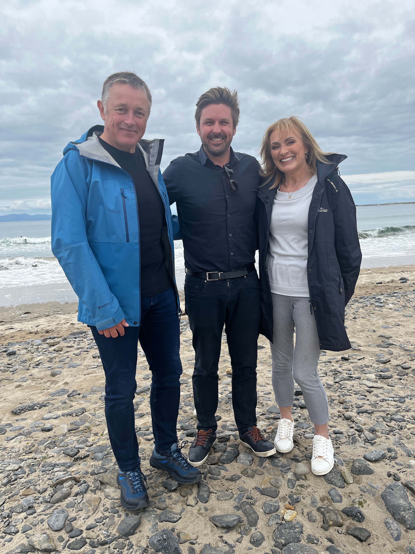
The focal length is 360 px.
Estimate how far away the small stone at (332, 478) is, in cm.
295.5
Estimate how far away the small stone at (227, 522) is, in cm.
261.3
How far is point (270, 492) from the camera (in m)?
2.873
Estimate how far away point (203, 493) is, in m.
2.936
